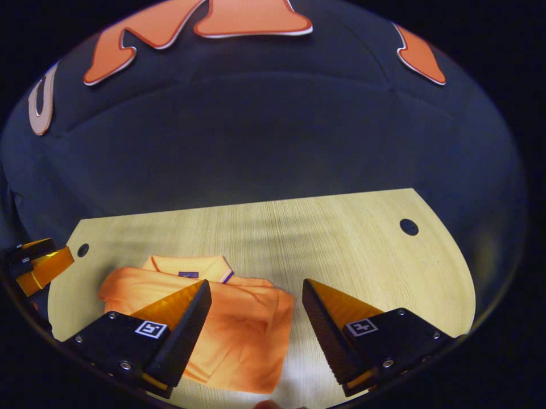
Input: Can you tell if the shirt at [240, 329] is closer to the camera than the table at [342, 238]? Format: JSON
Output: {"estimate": true}
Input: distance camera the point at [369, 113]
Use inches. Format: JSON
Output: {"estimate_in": 9.9}
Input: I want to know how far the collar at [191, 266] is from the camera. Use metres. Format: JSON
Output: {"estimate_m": 0.295}
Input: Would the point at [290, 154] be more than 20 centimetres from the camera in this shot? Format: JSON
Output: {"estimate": true}
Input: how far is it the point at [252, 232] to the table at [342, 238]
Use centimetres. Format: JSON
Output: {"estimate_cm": 18.0}
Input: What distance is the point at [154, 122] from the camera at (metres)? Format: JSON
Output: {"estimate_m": 0.215}
